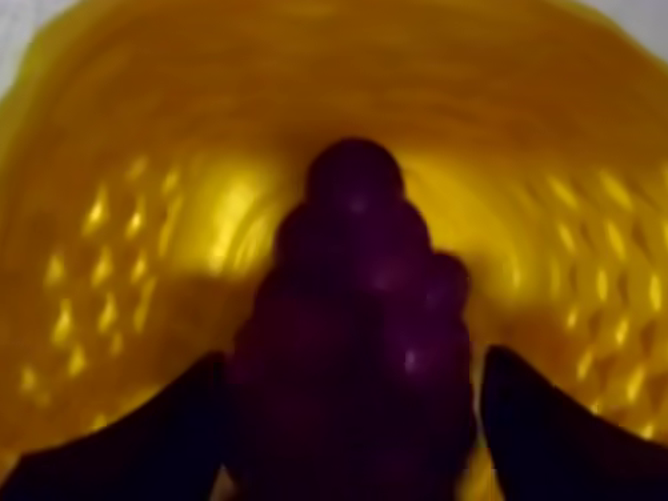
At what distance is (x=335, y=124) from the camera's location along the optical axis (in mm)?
142

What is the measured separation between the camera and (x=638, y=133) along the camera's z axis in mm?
116

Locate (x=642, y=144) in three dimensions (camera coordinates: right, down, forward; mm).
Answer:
(81, -28, 118)

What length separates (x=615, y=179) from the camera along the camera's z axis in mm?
134

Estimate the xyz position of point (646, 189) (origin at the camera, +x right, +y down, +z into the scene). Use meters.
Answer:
(0.088, -0.018, 0.127)

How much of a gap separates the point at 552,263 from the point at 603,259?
2.3 cm

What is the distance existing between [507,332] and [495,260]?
0.03 meters

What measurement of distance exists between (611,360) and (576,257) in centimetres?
3.8

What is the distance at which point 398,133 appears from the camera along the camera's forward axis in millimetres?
155

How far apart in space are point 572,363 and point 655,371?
0.116ft

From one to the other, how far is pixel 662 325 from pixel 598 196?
1.82 inches

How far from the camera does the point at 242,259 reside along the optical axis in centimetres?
16.5

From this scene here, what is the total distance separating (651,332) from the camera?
140 mm

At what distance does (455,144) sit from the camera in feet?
0.53

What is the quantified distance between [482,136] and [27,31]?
0.18m

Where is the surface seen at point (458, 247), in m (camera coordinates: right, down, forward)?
(0.045, -0.001, 0.184)

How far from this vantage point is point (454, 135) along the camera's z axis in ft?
0.51

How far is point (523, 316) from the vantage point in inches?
7.35
